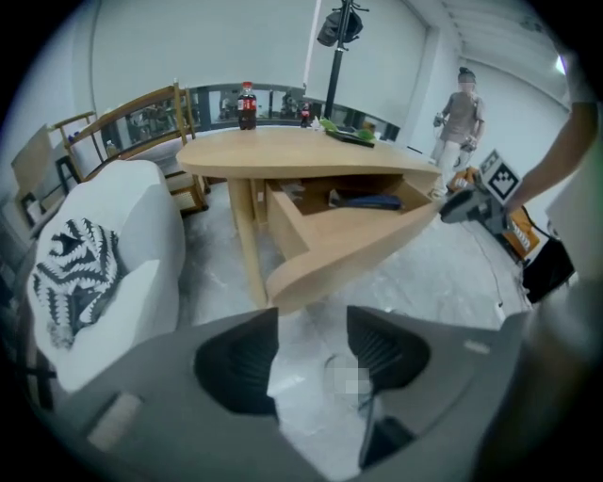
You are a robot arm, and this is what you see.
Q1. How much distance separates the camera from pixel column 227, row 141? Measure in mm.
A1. About 229 millimeters.

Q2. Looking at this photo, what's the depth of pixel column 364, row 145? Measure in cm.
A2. About 35.8 centimeters.

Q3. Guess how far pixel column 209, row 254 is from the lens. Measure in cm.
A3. About 52.6 centimeters.

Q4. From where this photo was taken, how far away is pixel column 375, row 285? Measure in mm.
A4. About 528 millimeters.

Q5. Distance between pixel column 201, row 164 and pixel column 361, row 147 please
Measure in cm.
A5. About 36.2 centimeters.

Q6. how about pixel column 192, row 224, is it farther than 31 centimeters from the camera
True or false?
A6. True.

